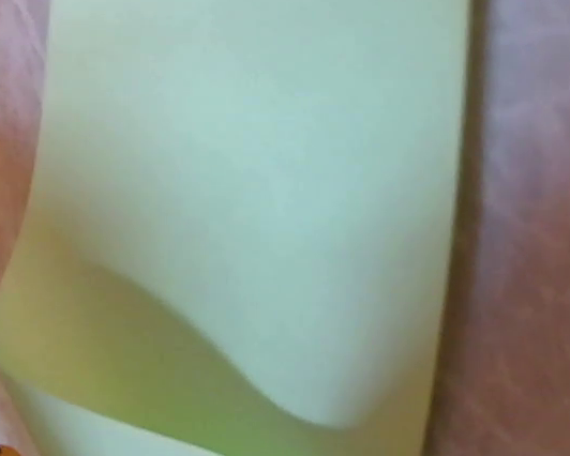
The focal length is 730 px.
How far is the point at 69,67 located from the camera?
13.8 cm

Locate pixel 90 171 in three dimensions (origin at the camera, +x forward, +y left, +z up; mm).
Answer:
(137, 38, 11)

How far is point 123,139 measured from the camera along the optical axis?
0.420ft

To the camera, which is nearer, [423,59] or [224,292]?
[423,59]

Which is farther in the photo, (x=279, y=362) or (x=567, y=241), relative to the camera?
(x=279, y=362)

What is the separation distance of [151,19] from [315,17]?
3.7cm

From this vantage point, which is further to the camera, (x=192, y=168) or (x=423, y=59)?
(x=192, y=168)

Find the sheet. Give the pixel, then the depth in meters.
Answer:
[264, 64], 0.102 meters

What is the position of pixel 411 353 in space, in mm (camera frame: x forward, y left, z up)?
(92, -17, -17)

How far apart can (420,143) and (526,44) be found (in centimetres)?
1.8

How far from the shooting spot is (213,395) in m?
0.12

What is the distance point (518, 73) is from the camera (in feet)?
0.25

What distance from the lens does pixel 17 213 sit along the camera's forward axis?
0.17 metres

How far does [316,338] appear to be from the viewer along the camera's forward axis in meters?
0.10

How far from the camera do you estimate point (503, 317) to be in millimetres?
83

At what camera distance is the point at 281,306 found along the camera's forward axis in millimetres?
106

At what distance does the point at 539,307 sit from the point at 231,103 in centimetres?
5.5

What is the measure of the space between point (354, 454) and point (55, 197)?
86mm
